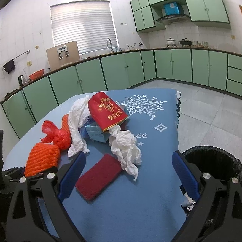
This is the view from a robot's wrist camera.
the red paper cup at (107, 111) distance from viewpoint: 22 cm
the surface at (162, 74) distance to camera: 232 cm
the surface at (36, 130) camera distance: 38 cm
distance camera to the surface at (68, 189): 7 cm
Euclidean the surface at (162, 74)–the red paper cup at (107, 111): 253 cm
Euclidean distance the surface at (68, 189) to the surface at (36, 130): 44 cm
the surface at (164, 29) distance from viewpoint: 200 cm
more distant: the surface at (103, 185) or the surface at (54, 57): The surface at (54, 57)
